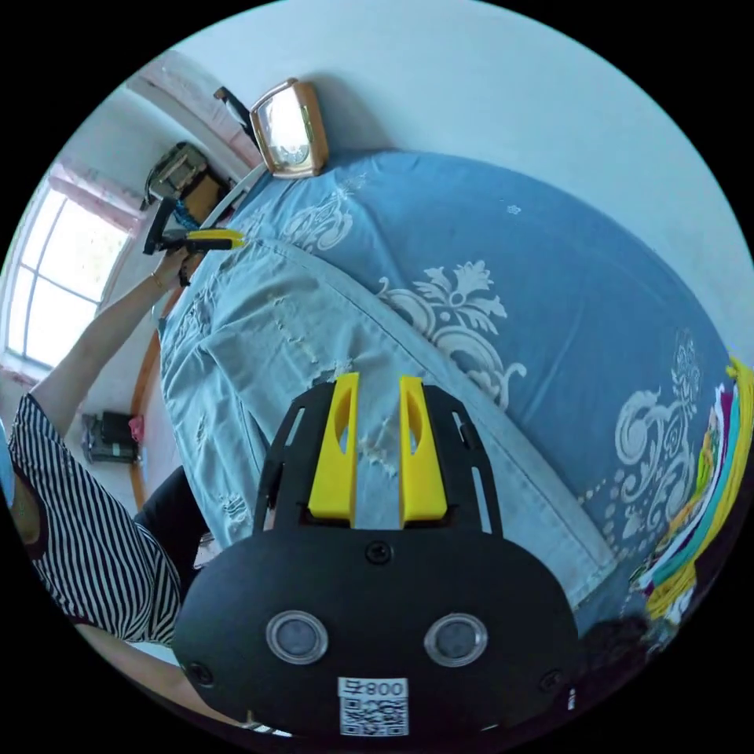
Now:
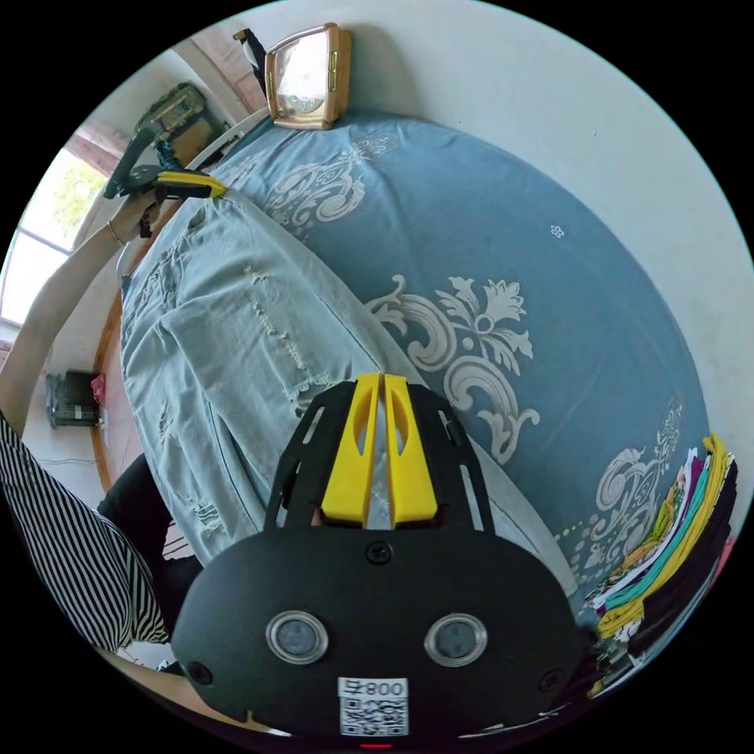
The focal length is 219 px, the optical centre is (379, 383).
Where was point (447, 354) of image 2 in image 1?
[428, 328]
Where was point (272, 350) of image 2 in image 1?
[292, 353]
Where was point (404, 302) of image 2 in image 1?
[390, 296]
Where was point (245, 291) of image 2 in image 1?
[269, 312]
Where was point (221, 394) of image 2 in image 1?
[251, 395]
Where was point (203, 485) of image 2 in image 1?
[234, 477]
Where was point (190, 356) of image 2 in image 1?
[225, 368]
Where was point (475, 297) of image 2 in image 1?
[447, 279]
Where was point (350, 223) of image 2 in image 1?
[343, 247]
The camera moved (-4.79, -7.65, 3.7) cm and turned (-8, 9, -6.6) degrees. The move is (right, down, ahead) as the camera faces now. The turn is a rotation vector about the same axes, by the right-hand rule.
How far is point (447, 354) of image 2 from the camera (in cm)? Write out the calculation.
Match in image 1: (428, 328)
Lens distortion: small
Without the rotation = (428, 328) rotated by (8, -9, 6.6) degrees = (402, 300)
Parallax in y = 300 − 354 = -54 px
Pixels from centre = 300 − 383 = -83 px
Depth = (focal length × move down − pixels from centre × move ahead) / parallax = (219 × (-7.65) − (-83) × 3.7) / (-54) = (-1675.35 − (-307.1)) / (-54) = -1368.25 / (-54) = 25.3 cm
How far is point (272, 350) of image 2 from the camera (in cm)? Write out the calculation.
Match in image 1: (292, 353)
Lens distortion: small
Without the rotation = (292, 353) rotated by (8, -9, 6.6) degrees = (252, 304)
Parallax in y = 304 − 350 = -46 px
Pixels from centre = 304 − 383 = -79 px
Depth = (focal length × move down − pixels from centre × move ahead) / parallax = (219 × (-7.65) − (-79) × 3.7) / (-46) = (-1675.35 − (-292.3)) / (-46) = -1383.05 / (-46) = 30.1 cm
